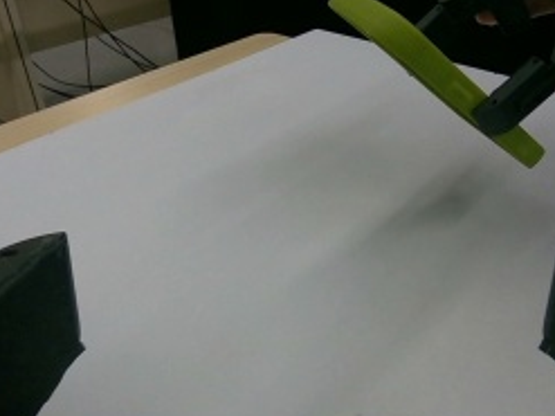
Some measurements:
(1) how far apart the case @ x=423, y=55 and the spot at pixel x=293, y=349
Solution: Straight line: 15.8 centimetres.
(2) Which is closest to the camera between the spot at pixel x=376, y=30 and the spot at pixel x=495, y=309?
Solution: The closer one is the spot at pixel x=376, y=30.
(3) The spot at pixel x=533, y=309 from the spot at pixel x=219, y=356, distance?
Solution: It's about 17.7 centimetres.
(4) Depth ordering question: the case @ x=423, y=55 in front of the spot at pixel x=533, y=309 relative to the camera? True or false?
Solution: true
